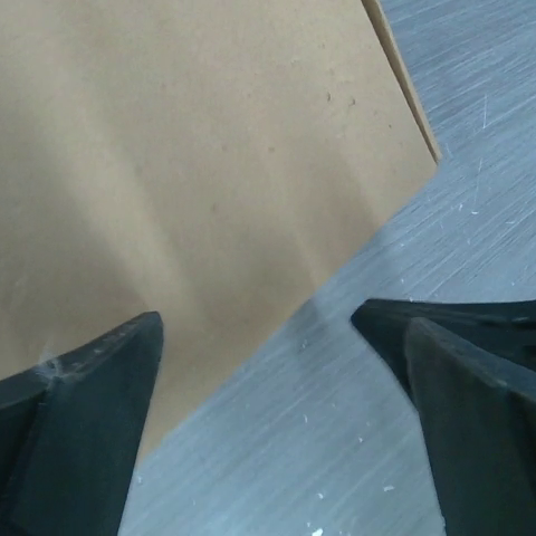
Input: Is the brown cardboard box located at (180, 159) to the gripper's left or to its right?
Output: Left
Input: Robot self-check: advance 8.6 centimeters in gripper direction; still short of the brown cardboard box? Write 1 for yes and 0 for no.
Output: 0
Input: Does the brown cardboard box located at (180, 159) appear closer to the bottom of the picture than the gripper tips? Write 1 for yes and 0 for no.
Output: 0
